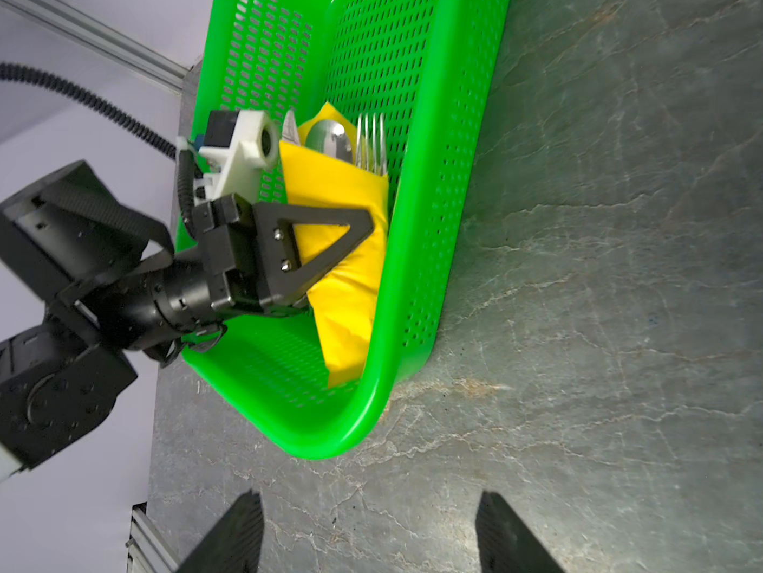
In this wrist-cam shot, is the napkin at (344, 274) right of the fingers? Return a boolean. Answer: false
How should I move — left/right, up/down — so the gripper aims at the utensils at (366, 143)? Answer: right: 0.001 m, up: 0.063 m
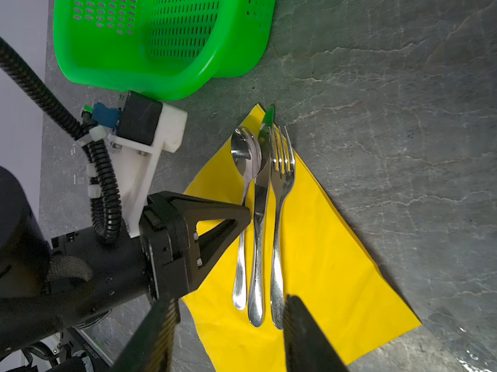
In this wrist-cam shot, is the green perforated basket at (83, 42) right of the fingers? Return a boolean. Answer: false
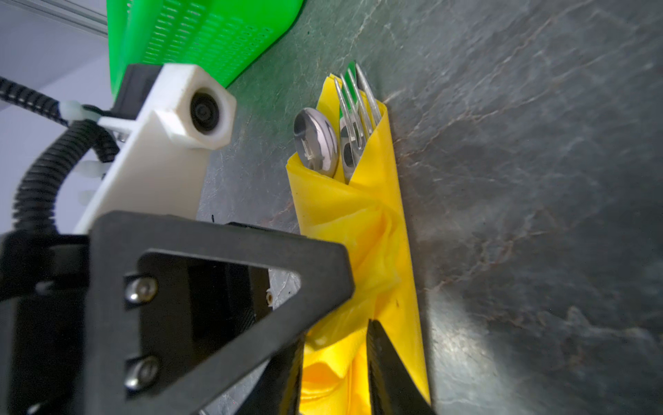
In this wrist-cam shot, is the spoon bowl at (315, 142) right of the fingers? Return a boolean. Answer: false
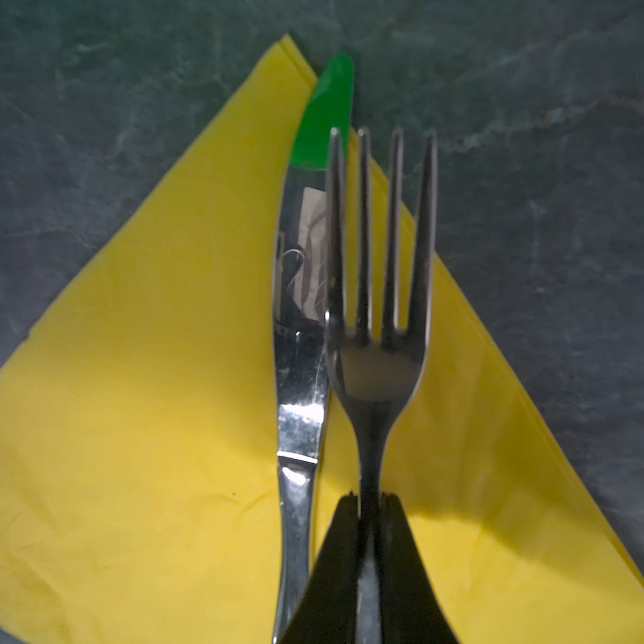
In this wrist-cam shot, is the napkin at (96, 446) right of the fingers? Return a boolean. Answer: false
